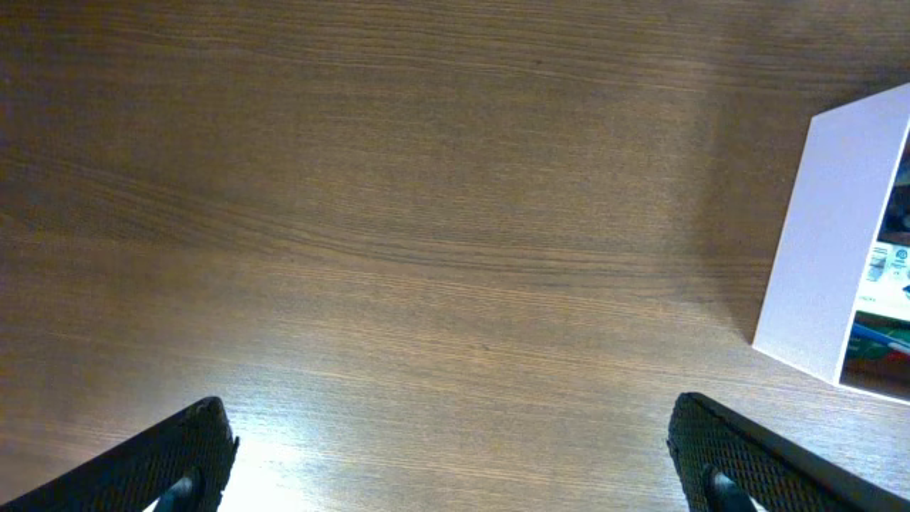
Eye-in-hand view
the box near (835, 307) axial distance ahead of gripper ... 7 inches
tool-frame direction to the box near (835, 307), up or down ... down
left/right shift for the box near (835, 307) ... right by 10 inches
